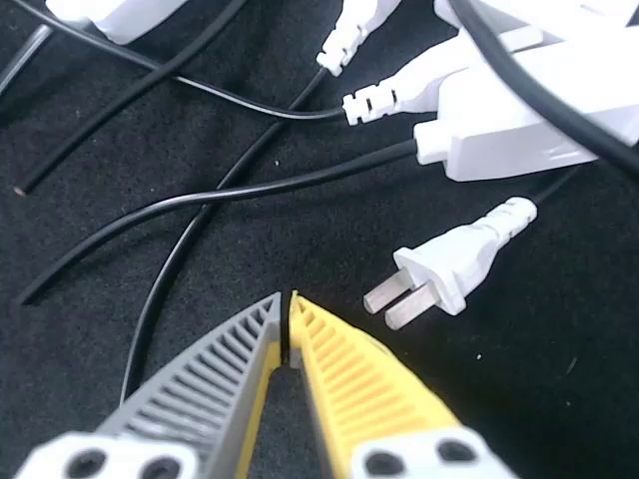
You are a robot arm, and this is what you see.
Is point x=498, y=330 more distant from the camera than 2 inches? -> yep
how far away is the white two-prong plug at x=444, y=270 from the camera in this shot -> about 4 inches
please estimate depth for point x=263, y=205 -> about 5 inches
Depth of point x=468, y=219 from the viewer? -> about 5 inches
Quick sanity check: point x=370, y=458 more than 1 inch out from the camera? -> yep
